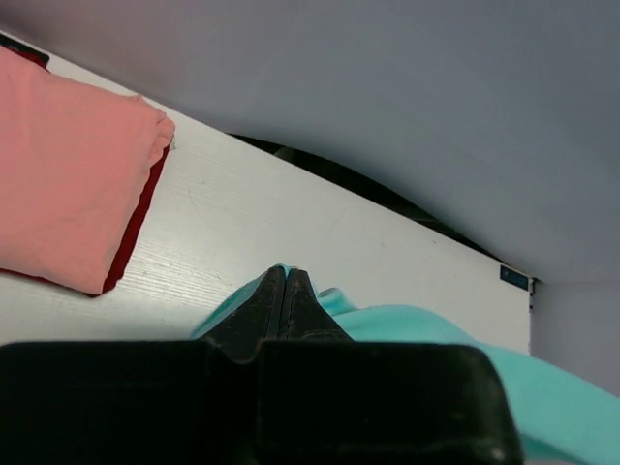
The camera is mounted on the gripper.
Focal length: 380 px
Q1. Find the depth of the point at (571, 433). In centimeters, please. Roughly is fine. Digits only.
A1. 25

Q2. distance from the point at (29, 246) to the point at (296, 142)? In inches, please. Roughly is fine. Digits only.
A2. 15

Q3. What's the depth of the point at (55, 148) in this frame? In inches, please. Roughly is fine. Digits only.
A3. 15

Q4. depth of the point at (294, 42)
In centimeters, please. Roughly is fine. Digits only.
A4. 40

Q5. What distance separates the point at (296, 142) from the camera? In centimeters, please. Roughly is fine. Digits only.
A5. 59

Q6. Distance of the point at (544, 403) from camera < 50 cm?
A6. Yes.

